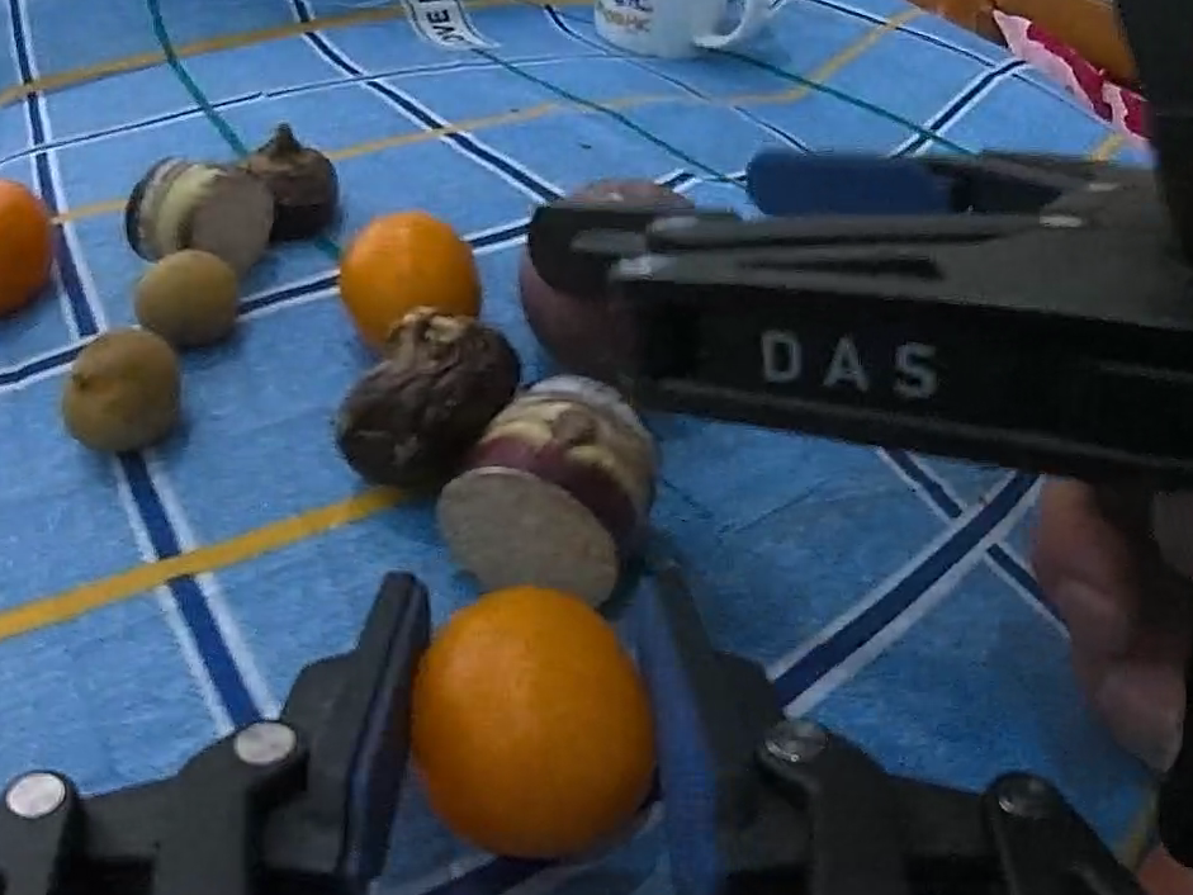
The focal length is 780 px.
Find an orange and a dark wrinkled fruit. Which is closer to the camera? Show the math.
Orange: at (531, 720), depth ≈ 9.2 cm
Dark wrinkled fruit: at (427, 397), depth ≈ 14.2 cm
Comparison: 9.2 < 14.2
Closer: orange
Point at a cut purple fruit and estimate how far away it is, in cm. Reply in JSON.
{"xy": [554, 511], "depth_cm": 12.5}
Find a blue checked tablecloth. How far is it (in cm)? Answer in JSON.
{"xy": [808, 93], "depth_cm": 39.0}
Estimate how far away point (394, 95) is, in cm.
32.3
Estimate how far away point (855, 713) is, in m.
0.126
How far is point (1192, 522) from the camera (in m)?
0.071
